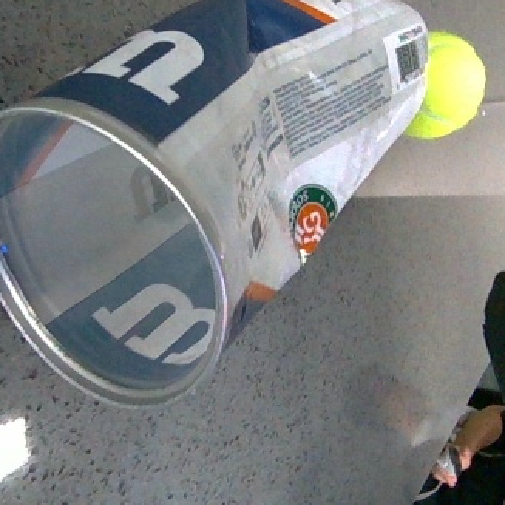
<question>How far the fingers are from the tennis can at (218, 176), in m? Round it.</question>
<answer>0.03m</answer>
